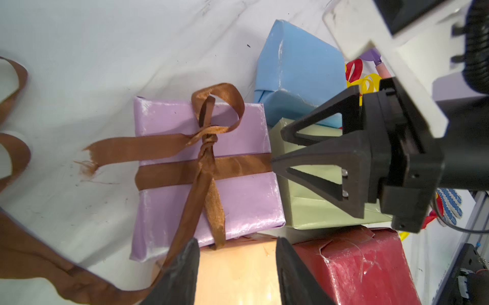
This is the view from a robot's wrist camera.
* **the brown ribbon bow seen at (209, 140) position wrt fingertips:** left: 28 mm, then up: 27 mm, then forward: 78 mm
* **the lilac gift box seen at (238, 200) from gripper fingertips:** 72 mm
